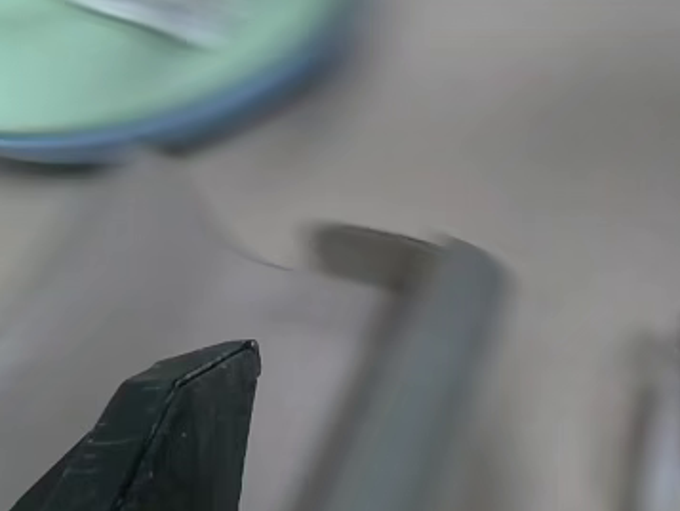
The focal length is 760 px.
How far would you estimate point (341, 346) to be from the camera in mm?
186

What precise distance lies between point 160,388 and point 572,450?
10.6 cm

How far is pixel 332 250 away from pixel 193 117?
70 mm

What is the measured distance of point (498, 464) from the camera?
157mm

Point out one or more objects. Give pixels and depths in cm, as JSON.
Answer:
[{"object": "stacked plates", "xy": [107, 25], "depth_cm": 28.7}]

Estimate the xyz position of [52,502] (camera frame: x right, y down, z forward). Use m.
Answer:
(-0.024, 0.021, 0.066)

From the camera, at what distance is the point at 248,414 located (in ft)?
0.341

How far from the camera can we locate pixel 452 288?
0.172 meters

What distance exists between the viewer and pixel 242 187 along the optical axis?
0.218m

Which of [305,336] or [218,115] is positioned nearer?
[305,336]

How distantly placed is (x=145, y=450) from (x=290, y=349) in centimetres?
11.6

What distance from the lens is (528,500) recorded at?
152mm

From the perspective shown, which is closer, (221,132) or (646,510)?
(646,510)

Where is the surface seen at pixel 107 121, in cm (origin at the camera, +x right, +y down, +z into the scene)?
(-6.9, -4.0, 23.8)

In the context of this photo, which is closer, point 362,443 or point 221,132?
point 362,443

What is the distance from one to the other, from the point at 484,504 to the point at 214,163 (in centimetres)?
12.8

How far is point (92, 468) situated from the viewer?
69 millimetres

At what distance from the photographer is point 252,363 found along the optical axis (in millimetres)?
108
